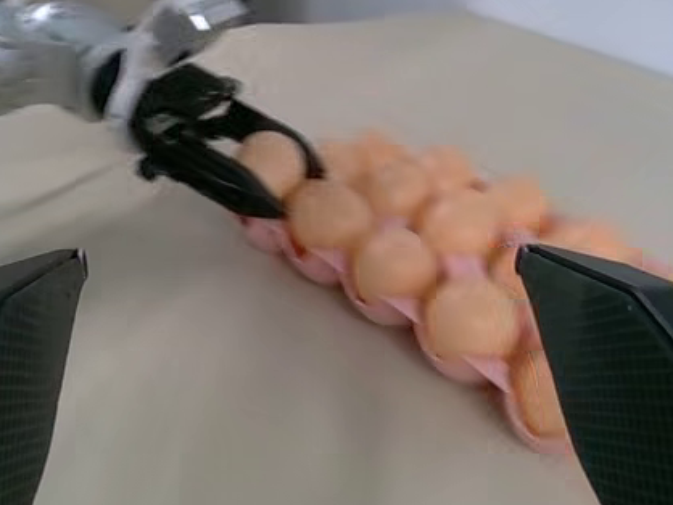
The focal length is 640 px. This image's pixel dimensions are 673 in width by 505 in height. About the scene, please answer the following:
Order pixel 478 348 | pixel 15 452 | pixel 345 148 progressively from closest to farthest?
1. pixel 15 452
2. pixel 478 348
3. pixel 345 148

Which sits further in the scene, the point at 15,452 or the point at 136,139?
the point at 136,139

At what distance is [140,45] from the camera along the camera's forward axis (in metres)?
0.315

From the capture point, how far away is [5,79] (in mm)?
310

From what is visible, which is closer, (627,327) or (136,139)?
(627,327)

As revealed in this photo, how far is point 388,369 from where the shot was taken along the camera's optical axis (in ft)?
0.996

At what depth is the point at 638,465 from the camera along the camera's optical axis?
76 mm

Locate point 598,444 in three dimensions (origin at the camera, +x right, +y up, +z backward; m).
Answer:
(0.033, -0.024, -0.084)

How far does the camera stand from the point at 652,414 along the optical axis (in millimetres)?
74

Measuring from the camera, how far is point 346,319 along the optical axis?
337 millimetres

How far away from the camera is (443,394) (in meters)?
0.291

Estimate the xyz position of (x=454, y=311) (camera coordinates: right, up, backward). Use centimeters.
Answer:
(5.2, -2.6, -29.0)

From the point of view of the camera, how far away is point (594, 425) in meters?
0.085

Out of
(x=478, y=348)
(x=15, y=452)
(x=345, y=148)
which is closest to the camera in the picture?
(x=15, y=452)

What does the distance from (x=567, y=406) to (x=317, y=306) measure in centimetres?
25.6

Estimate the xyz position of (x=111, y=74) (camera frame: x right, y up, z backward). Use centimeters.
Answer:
(-12.0, 9.5, -32.6)

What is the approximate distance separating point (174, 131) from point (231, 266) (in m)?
0.090

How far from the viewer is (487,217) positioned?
1.102ft

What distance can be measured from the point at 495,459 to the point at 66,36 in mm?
292

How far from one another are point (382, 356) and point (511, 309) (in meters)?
0.064

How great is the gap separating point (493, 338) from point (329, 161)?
5.94 inches

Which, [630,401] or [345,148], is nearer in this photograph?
[630,401]

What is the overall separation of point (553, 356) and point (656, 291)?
2.2 centimetres
